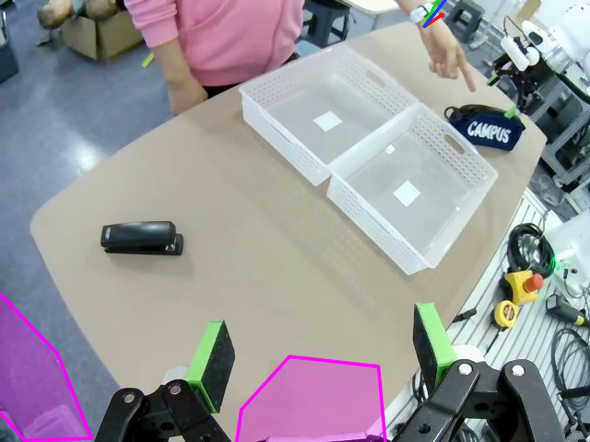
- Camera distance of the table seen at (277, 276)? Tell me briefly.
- 19.0 inches from the camera.
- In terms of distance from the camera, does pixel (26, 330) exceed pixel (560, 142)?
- no
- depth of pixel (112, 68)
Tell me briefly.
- Maybe 71.1 inches.
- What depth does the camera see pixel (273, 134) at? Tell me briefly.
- Depth: 21.4 inches.
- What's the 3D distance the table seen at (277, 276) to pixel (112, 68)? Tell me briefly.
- Close to 82.6 inches.
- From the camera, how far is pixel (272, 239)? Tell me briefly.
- About 19.9 inches.
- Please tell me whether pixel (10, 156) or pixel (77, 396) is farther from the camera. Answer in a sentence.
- That would be pixel (10, 156).
